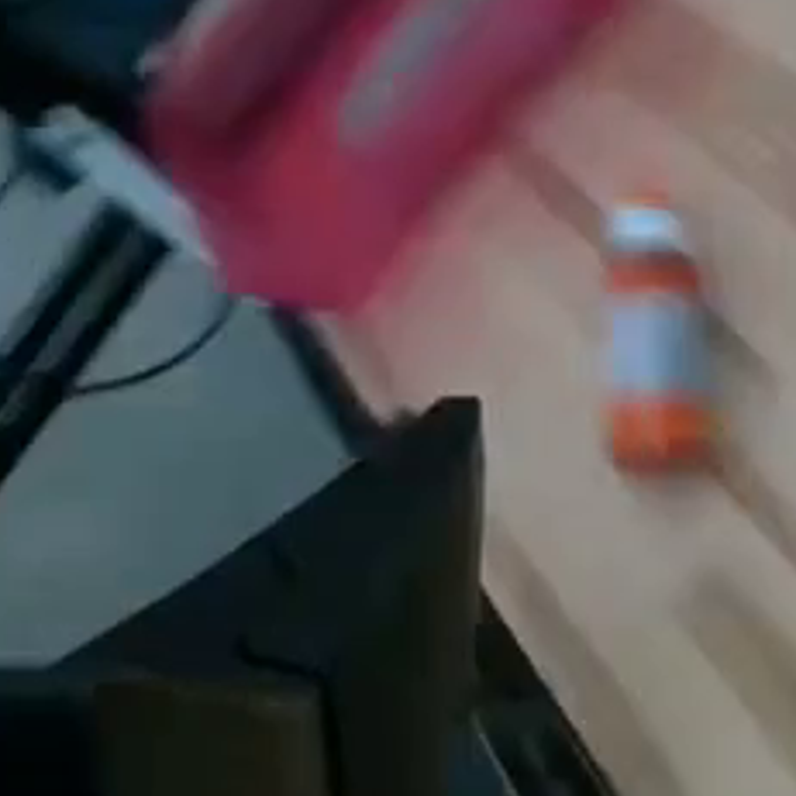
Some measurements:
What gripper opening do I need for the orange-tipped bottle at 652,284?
0.034 m
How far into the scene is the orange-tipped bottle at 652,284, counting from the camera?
0.408 m
